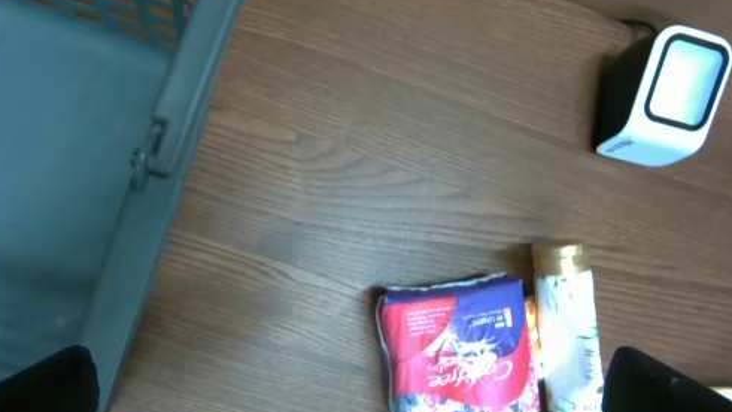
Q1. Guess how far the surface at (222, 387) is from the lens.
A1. 16.9 in

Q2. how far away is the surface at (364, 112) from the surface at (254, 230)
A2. 6.3 in

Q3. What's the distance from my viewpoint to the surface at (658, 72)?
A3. 18.9 in

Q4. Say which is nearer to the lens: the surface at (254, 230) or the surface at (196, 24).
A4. the surface at (196, 24)

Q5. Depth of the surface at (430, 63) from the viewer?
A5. 20.2 in

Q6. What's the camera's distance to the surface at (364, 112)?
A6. 19.3 in

